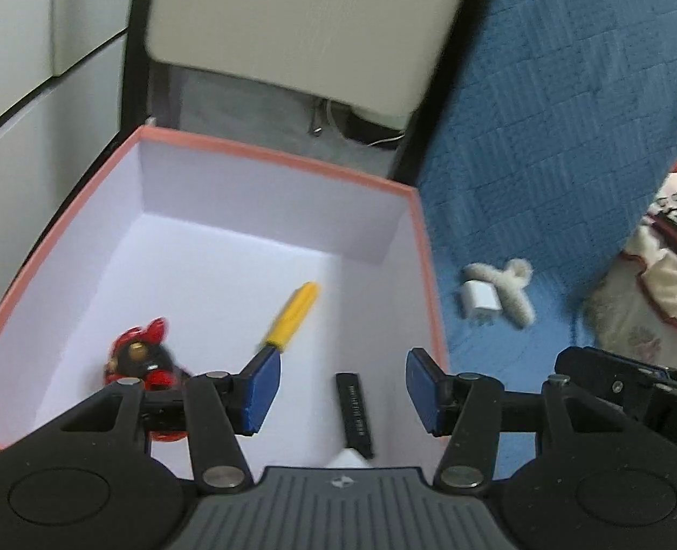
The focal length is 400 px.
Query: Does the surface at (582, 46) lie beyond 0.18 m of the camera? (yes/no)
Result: Yes.
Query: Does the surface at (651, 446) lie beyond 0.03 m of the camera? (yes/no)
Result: Yes.
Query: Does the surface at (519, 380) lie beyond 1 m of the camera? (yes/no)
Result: No.
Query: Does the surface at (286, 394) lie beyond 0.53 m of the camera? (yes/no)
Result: No.
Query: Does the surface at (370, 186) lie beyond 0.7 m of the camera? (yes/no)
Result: No.
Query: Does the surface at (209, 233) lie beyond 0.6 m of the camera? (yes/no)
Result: No.
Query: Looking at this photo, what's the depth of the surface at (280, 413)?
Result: 0.338 m.
